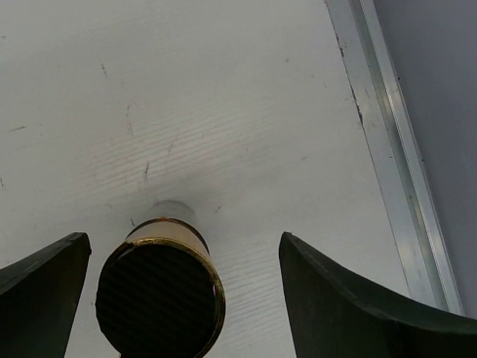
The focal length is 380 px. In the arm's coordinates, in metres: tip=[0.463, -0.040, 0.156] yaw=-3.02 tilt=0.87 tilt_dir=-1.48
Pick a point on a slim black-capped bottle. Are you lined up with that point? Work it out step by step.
Slim black-capped bottle: at (160, 305)
Spot straight below the gripper: (182, 242)
Error right in the image ~ -0.007 m
Error up in the image ~ -0.015 m
Image right, in the arm's axes = (cos(yaw), sin(yaw)) = (cos(-3.02), sin(-3.02)) = (-0.993, -0.121)
Image up, in the arm's axes = (-sin(yaw), cos(yaw)) = (0.121, -0.993)
Move = error right * image right + error up * image up = -0.007 * (-0.993, -0.121) + (-0.015) * (0.121, -0.993) = (0.005, 0.016) m
New position = tip + move = (0.463, -0.040) + (0.005, 0.016) = (0.468, -0.024) m
Distance to move = sqrt(0.005**2 + 0.016**2) = 0.017 m
Lined up (within 0.02 m)? 0.017 < 0.02, so yes
